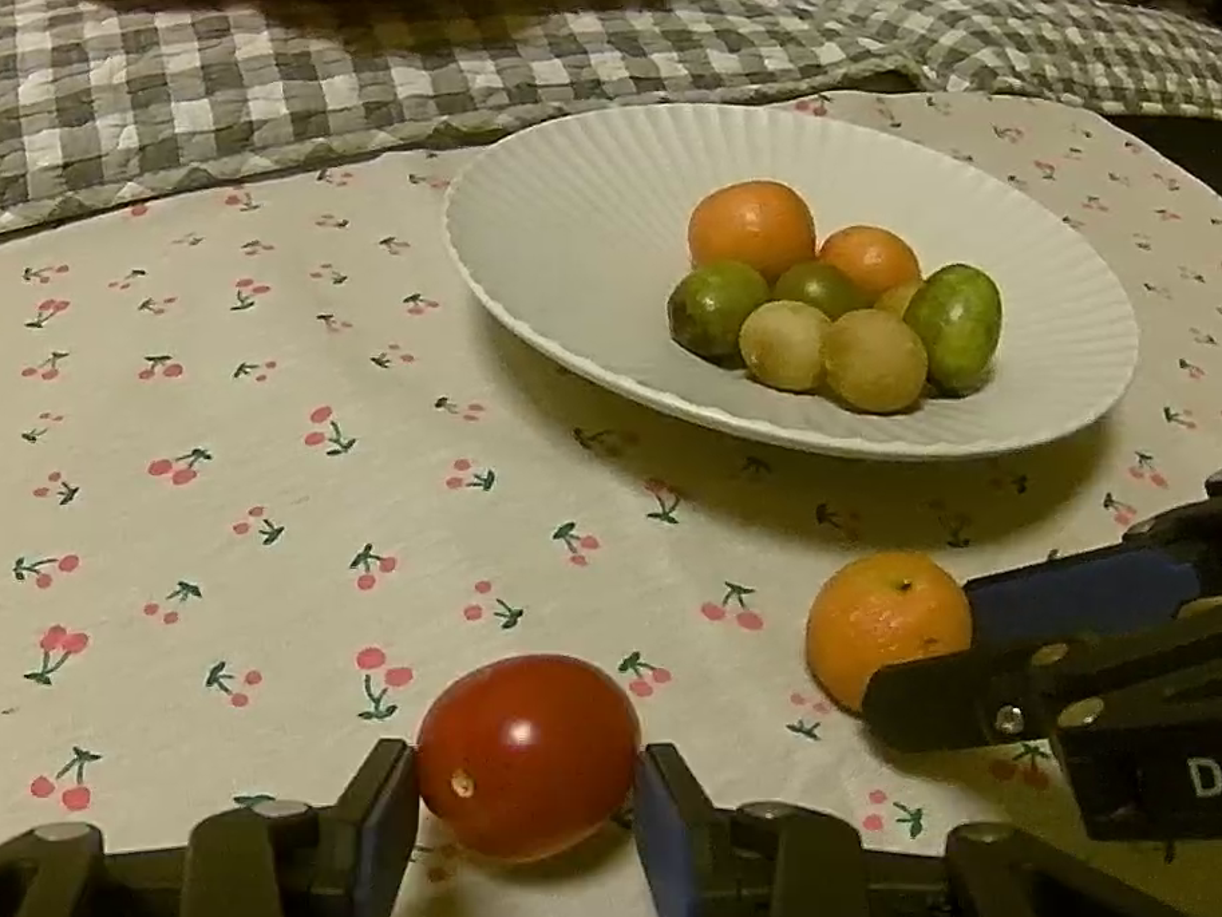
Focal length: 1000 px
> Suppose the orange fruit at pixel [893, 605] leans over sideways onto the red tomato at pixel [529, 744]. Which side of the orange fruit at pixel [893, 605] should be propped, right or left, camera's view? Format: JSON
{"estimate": "left"}
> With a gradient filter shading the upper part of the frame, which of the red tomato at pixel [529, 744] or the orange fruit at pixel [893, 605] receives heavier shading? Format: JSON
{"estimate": "the orange fruit"}
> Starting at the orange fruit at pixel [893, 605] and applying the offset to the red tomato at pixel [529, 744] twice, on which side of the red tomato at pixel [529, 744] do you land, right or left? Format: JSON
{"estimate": "left"}
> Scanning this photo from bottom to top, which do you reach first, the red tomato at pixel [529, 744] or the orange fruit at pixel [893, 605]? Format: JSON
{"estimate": "the red tomato"}
